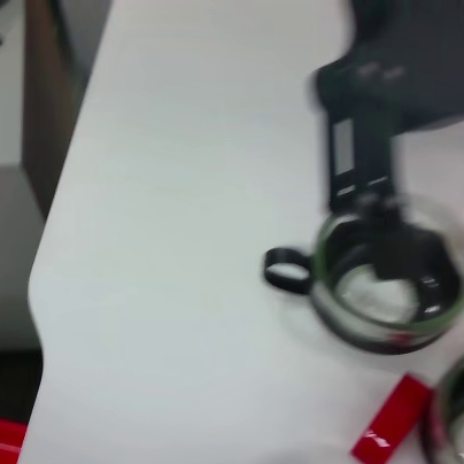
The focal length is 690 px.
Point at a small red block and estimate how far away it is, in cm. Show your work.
Location: (403, 408)
Edges: (365, 463), (422, 382)
Size in the image = √((422 − 365)² + (463 − 382)²) = 99 px
Actual size ≈ 4.9 cm
Distance = focal length × actual size ÷ size in the image = 690 × 4.9 ÷ 99 = 34.2 cm
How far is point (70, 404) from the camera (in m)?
0.368
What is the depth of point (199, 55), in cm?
46.8
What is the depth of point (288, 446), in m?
0.345
